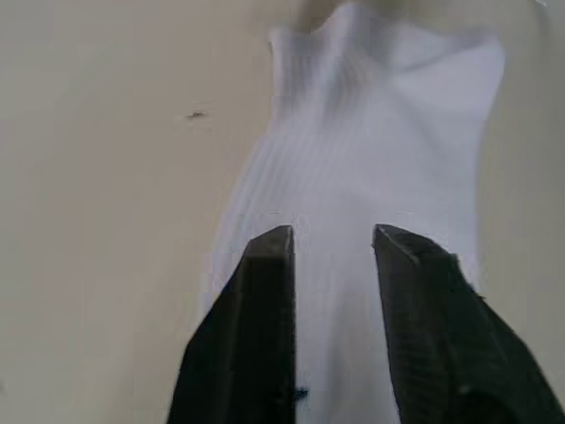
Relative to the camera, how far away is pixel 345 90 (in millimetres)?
197

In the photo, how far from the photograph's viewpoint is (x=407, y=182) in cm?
16.9

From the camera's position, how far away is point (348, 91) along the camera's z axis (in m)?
0.196

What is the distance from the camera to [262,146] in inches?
7.19

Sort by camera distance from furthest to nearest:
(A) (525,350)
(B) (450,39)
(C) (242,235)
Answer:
(B) (450,39)
(C) (242,235)
(A) (525,350)

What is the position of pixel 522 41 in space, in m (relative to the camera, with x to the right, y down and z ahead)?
(0.113, -0.080, 0.221)

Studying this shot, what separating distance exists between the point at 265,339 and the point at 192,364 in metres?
0.010

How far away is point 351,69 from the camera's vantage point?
204 millimetres

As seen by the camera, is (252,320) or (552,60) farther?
(552,60)

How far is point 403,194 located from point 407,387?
0.098m

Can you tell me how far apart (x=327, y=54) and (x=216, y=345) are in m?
0.170

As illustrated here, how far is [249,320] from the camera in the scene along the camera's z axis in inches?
2.73

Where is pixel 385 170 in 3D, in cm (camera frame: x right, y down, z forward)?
(3.7, -1.5, 17.2)

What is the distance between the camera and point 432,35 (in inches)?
8.70

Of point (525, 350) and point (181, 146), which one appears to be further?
point (181, 146)

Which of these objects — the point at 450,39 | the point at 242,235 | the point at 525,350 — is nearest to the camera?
the point at 525,350

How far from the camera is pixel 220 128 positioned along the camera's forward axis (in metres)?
0.193

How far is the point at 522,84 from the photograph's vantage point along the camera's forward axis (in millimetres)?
204

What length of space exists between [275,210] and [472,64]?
0.114 meters

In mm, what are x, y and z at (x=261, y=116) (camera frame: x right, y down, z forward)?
(-9, -39, 197)

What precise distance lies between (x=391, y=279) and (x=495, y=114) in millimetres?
136

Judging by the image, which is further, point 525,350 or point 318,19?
point 318,19
